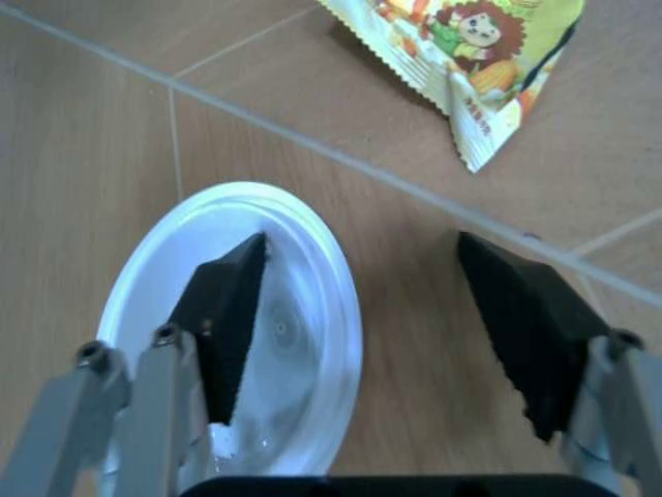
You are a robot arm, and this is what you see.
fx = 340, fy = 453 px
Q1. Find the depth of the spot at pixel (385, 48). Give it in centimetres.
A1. 15.0 centimetres

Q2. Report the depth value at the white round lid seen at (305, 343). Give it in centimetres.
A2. 13.2 centimetres

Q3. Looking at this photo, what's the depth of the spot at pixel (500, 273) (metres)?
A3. 0.110 metres

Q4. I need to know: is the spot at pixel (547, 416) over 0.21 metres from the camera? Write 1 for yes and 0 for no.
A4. 0

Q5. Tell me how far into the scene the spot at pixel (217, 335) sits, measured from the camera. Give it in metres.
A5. 0.089 metres

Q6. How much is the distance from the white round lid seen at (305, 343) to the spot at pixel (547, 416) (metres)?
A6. 0.081 metres

